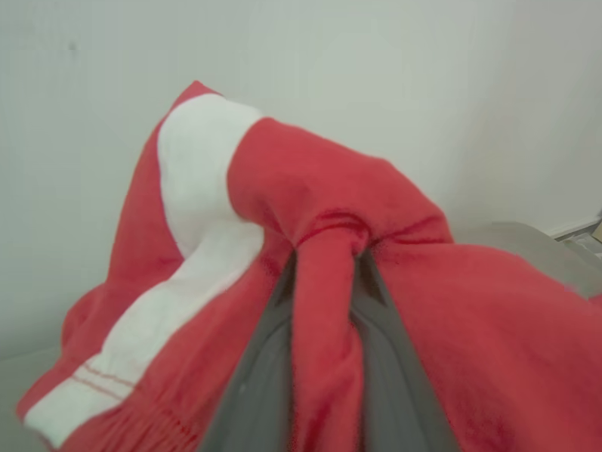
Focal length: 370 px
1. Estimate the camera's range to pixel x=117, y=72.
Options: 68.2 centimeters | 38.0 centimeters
38.0 centimeters
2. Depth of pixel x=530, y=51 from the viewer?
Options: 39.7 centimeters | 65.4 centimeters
65.4 centimeters
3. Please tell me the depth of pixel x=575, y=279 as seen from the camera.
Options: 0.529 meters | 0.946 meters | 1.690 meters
0.529 meters
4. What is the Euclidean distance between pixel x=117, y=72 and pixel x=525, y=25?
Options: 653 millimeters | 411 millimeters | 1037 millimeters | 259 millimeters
653 millimeters
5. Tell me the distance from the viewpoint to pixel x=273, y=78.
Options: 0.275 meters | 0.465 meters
0.465 meters
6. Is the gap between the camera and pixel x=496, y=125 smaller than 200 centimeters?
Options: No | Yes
Yes
